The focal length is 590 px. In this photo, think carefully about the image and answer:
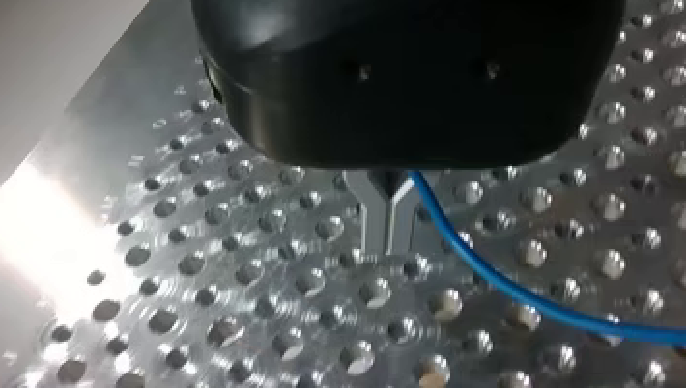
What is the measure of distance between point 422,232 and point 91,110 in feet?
0.503

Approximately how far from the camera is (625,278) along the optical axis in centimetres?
15.8

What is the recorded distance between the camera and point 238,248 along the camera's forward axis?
18.8 cm

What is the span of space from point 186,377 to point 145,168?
8.9 cm

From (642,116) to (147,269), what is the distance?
16.8cm

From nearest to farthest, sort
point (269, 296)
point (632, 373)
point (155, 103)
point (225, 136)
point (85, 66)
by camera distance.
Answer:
1. point (632, 373)
2. point (269, 296)
3. point (225, 136)
4. point (155, 103)
5. point (85, 66)

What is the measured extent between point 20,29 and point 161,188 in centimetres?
16.3

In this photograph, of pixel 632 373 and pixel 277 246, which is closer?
pixel 632 373

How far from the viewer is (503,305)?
0.159 meters

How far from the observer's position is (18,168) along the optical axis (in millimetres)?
231

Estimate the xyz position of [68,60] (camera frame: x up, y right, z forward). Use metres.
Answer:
(0.063, -0.129, 0.281)

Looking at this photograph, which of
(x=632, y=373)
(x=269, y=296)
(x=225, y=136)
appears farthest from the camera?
(x=225, y=136)

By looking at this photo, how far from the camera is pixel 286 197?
198mm

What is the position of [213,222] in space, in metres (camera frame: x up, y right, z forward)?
(-0.010, -0.044, 0.197)

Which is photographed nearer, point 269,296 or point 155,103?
point 269,296

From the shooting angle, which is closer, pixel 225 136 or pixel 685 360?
pixel 685 360

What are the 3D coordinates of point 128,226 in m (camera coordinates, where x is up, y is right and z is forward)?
(-0.011, -0.074, 0.202)

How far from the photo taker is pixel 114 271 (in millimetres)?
190

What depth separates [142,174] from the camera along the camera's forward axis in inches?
8.58

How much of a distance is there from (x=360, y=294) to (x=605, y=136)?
0.095 metres

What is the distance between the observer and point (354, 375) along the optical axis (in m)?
0.153

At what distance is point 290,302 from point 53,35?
0.213 m

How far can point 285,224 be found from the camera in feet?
0.626
